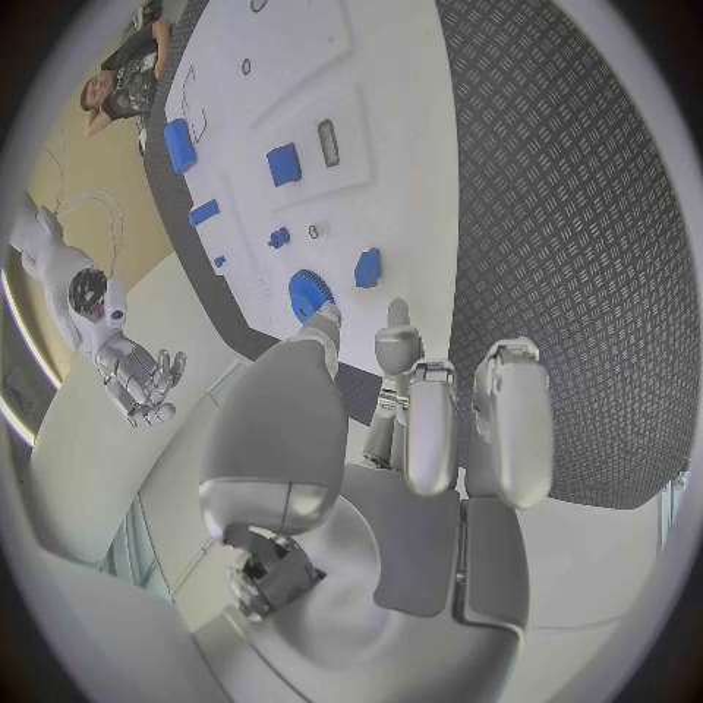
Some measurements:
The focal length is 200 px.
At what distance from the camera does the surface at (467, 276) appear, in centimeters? 11.5 centimeters
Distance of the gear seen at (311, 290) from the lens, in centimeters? 17.9 centimeters
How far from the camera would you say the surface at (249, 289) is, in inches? 10.8 inches
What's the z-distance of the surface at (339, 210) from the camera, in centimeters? 12.9 centimeters
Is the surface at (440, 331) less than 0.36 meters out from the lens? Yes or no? Yes
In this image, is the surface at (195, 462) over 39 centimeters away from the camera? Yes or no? Yes
